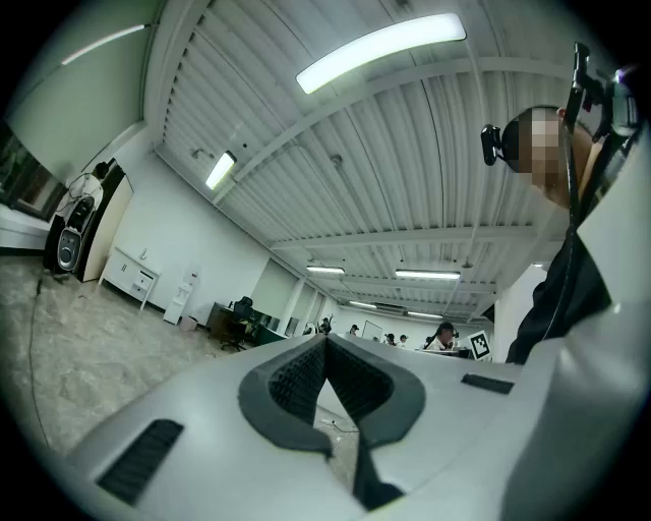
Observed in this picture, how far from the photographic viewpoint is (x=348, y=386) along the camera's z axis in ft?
0.281

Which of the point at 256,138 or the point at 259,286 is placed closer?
the point at 256,138

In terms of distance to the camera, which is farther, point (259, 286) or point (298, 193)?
point (259, 286)

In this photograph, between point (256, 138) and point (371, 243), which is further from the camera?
point (371, 243)

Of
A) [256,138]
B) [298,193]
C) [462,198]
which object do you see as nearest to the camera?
[462,198]

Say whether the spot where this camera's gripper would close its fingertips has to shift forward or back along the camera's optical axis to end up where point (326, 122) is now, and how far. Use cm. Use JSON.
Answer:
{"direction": "forward", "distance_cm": 121.4}

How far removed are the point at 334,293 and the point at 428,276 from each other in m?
3.478

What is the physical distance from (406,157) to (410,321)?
17.112 feet

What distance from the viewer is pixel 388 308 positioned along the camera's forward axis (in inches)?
193.72

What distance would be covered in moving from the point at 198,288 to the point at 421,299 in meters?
6.263

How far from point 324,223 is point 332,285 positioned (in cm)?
309.7

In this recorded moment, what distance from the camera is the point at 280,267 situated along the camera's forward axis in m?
5.186

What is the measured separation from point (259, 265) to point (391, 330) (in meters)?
4.842

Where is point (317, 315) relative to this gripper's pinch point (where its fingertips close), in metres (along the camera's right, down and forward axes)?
(-0.313, 2.032, 5.260)

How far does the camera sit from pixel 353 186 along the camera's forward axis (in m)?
1.991

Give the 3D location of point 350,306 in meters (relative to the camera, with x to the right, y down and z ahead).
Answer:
(0.896, 1.808, 5.560)

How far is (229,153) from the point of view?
155.6 centimetres

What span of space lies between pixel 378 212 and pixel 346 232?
2.824 ft

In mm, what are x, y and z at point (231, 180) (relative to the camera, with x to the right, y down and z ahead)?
(-1611, -1323, 2219)

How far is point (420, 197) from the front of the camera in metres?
1.759

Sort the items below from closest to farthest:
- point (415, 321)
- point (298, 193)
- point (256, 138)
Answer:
point (256, 138)
point (298, 193)
point (415, 321)

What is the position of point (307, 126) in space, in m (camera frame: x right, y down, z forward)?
(-0.182, -1.287, 1.232)

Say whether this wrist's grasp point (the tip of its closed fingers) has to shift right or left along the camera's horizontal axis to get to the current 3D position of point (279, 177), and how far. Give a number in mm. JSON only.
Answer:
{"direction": "left", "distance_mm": 751}

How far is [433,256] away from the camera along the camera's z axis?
264.0 cm

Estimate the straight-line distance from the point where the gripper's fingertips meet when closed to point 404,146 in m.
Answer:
1.881

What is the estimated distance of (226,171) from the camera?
1.829m

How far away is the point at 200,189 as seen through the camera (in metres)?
2.844
